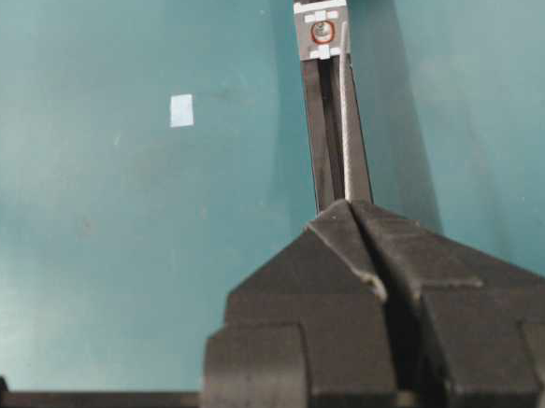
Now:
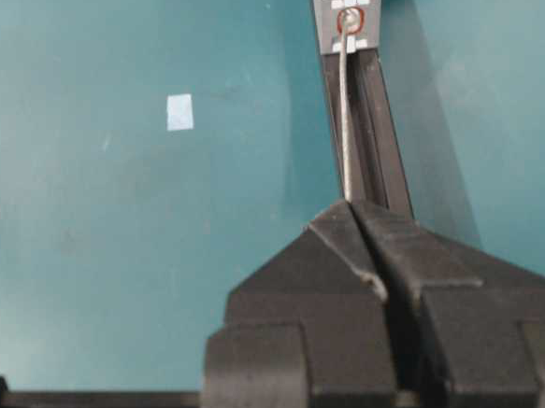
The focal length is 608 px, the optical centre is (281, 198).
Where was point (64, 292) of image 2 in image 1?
[80, 271]
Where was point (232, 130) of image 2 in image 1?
[226, 126]
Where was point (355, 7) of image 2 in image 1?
[326, 21]
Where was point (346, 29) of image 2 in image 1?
[320, 39]
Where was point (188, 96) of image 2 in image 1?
[189, 96]
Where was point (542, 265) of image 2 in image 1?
[496, 245]
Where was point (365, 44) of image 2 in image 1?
[338, 51]
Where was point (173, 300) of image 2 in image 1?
[174, 277]
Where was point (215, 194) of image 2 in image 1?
[211, 184]
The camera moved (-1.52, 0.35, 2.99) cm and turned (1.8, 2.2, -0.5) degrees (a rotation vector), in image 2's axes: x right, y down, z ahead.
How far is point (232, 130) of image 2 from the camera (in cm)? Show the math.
In image 1: (226, 126)
Lens distortion: small
Corrected for the turn = (226, 126) rotated by (-1.8, -2.2, 0.5) degrees = (203, 144)
Disparity in x = 203 - 232 = -29 px
Pixels from centre = 203 - 281 = -78 px
Depth = (focal length * move right - pixels from centre * move ahead) / disparity = (608 * (-1.52) - (-78) * 2.99) / (-29) = (-924.16 - (-233.22)) / (-29) = -690.94 / (-29) = 23.8 cm
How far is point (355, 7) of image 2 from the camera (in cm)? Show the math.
In image 1: (326, 21)
Lens distortion: small
Corrected for the turn = (326, 21) rotated by (-1.8, -2.2, 0.5) degrees = (304, 42)
Disparity in x = 304 - 355 = -51 px
Pixels from centre = 304 - 281 = 23 px
Depth = (focal length * move right - pixels from centre * move ahead) / disparity = (608 * (-1.52) - 23 * 2.99) / (-51) = (-924.16 - 68.77) / (-51) = -992.93 / (-51) = 19.5 cm
